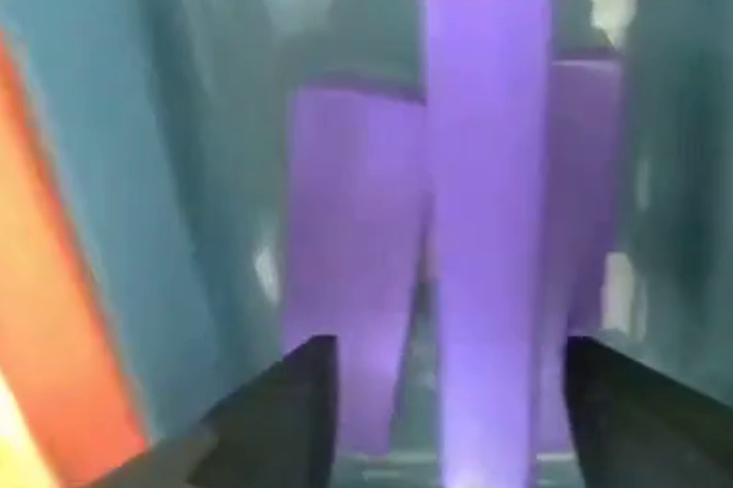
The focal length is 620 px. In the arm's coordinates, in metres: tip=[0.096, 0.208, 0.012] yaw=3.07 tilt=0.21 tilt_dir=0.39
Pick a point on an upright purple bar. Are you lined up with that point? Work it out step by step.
Upright purple bar: at (485, 219)
Spot straight below the gripper: (456, 359)
Gap right in the picture ≈ 0.004 m
Gap up in the picture ≈ 0.032 m
Picture right, in the arm's axes = (cos(yaw), sin(yaw)) = (cos(3.07), sin(3.07)) = (-0.997, 0.072)
Picture up, in the arm's axes = (-sin(yaw), cos(yaw)) = (-0.072, -0.997)
Move = gap right × picture right + gap up × picture up = 0.004 × (-0.997, 0.072) + 0.032 × (-0.072, -0.997) = (-0.006, -0.032) m
Goal = tip + move = (0.096, 0.208) + (-0.006, -0.032) = (0.090, 0.176) m
Length of the move = √((-0.006)² + (-0.032)²) = 0.033 m
Lined up (within 0.02 m)? 0.033 ≥ 0.02, so no
